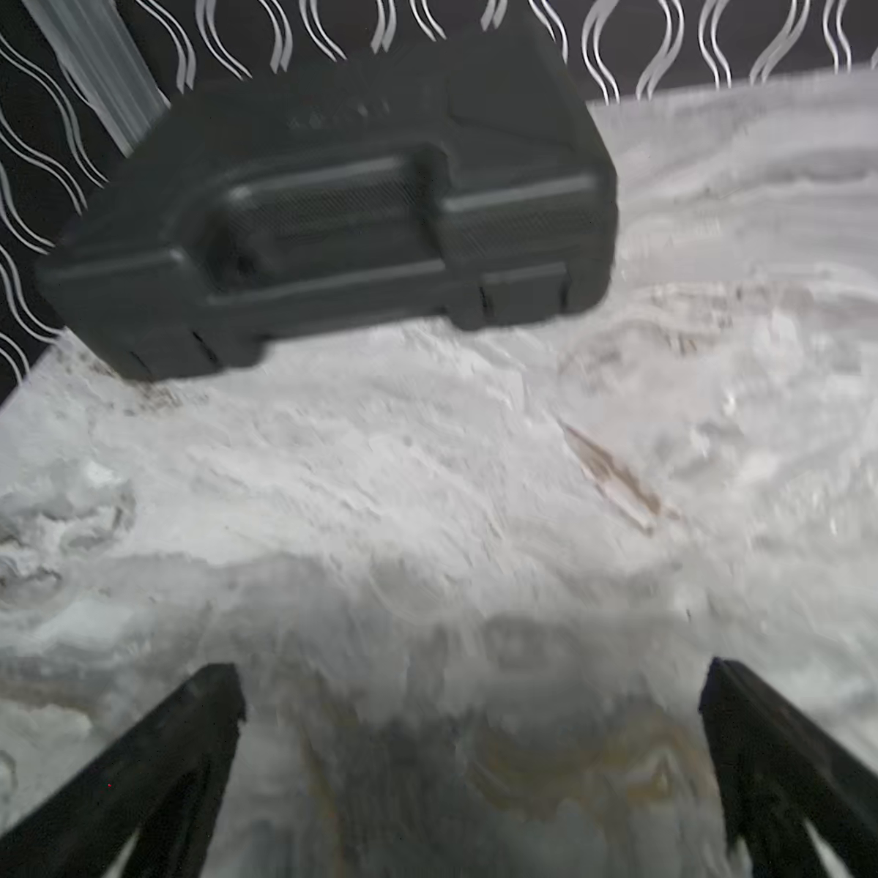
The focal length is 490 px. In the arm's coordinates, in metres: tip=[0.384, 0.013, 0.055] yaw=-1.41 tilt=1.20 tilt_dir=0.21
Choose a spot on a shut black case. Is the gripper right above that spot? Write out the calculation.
Shut black case: at (330, 199)
Where the gripper would land: (498, 744)
Offset right in the picture ≈ -0.060 m
Offset up in the picture ≈ 0.179 m
Picture right, in the arm's axes = (cos(yaw), sin(yaw)) = (cos(-1.41), sin(-1.41)) = (0.160, -0.987)
Picture up, in the arm's axes = (-sin(yaw), cos(yaw)) = (0.987, 0.160)
Move = offset right · picture right + offset up · picture up = -0.060 · (0.160, -0.987) + 0.179 · (0.987, 0.160) = (0.167, 0.088) m
Goal = tip + move = (0.384, 0.013) + (0.167, 0.088) = (0.551, 0.101) m
Length of the move = √(0.167² + 0.088²) = 0.189 m
Lined up (within 0.02 m)? 0.189 ≥ 0.02, so no
